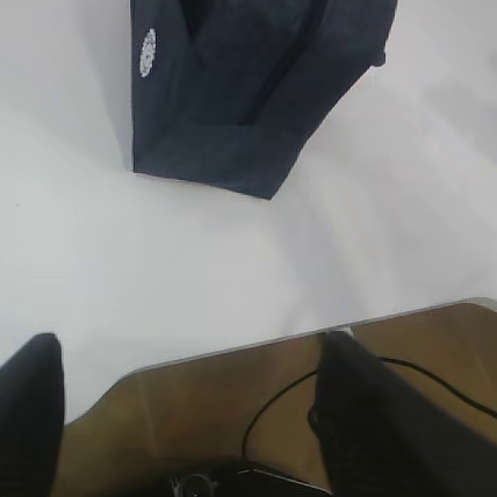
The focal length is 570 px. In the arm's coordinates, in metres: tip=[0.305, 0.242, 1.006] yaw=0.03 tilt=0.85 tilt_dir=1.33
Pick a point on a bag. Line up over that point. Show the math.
Bag: at (258, 69)
Spot straight below the gripper: (58, 453)
Error right in the image ≈ 0.083 m
Error up in the image ≈ 0.208 m
Image right, in the arm's axes = (cos(yaw), sin(yaw)) = (cos(0.03), sin(0.03)) = (1.000, 0.030)
Image up, in the arm's axes = (-sin(yaw), cos(yaw)) = (-0.030, 1.000)
Move = error right · image right + error up · image up = 0.083 · (1.000, 0.030) + 0.208 · (-0.030, 1.000) = (0.077, 0.210) m
Goal = tip + move = (0.305, 0.242) + (0.077, 0.210) = (0.382, 0.452) m
Distance to move = √(0.077² + 0.210²) = 0.224 m
Lined up before the move (within 0.02 m)? 0.224 ≥ 0.02, so no
